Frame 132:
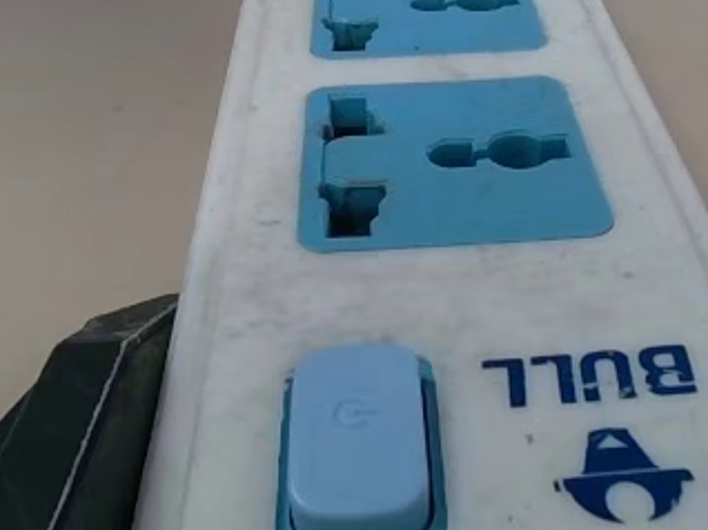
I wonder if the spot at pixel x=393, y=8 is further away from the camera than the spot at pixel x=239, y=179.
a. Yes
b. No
a

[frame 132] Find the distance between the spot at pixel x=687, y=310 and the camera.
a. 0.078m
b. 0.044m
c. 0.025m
a

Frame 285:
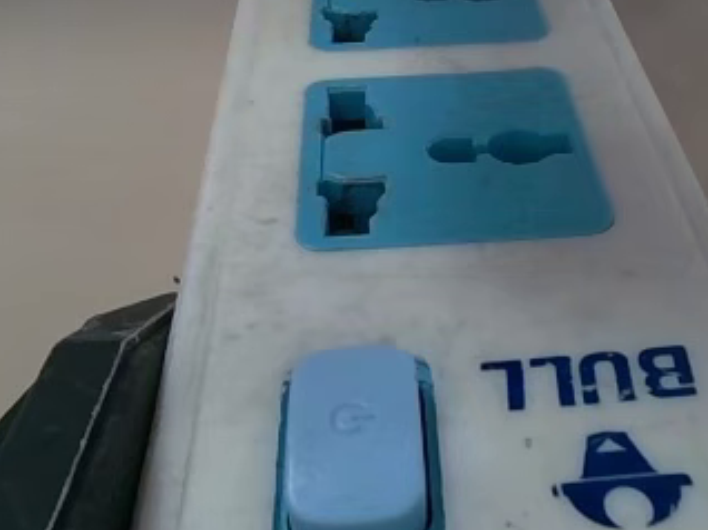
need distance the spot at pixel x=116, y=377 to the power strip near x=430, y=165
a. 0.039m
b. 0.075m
a

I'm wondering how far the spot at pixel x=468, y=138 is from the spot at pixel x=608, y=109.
0.016m

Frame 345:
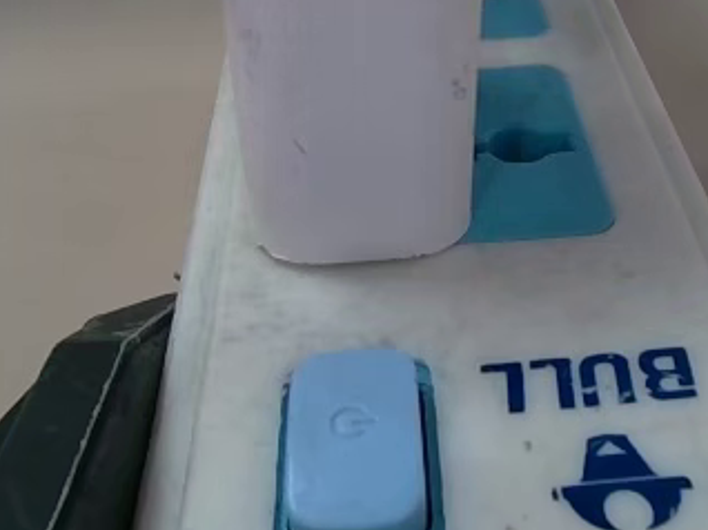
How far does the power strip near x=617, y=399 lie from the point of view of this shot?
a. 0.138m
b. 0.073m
b

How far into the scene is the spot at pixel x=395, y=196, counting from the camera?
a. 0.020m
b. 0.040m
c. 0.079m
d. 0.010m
c

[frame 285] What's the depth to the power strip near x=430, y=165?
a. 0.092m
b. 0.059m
a

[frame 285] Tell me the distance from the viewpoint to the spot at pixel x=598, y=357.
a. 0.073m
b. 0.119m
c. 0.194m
a

